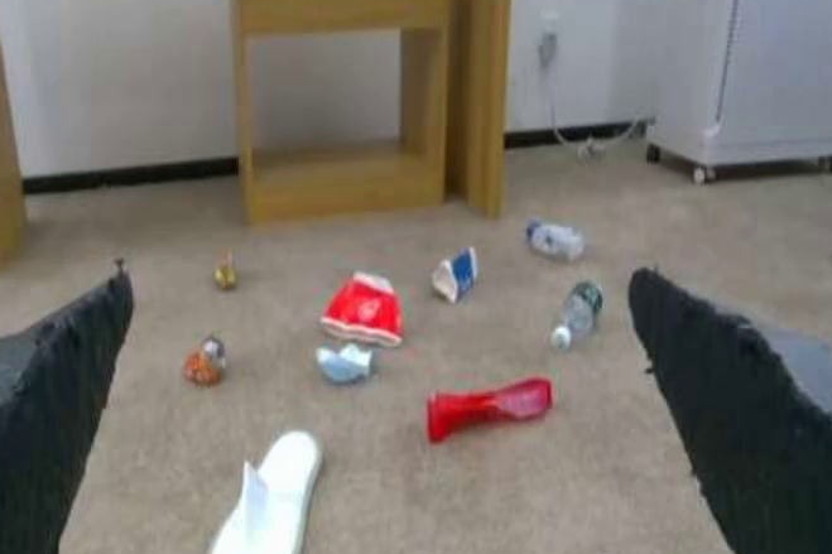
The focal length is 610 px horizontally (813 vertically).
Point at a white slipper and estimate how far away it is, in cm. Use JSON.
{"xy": [259, 542], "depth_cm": 71.7}
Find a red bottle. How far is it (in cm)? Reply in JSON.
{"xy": [524, 400], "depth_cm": 94.5}
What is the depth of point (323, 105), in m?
2.11
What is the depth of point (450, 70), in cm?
184.3
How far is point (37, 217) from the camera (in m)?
1.81
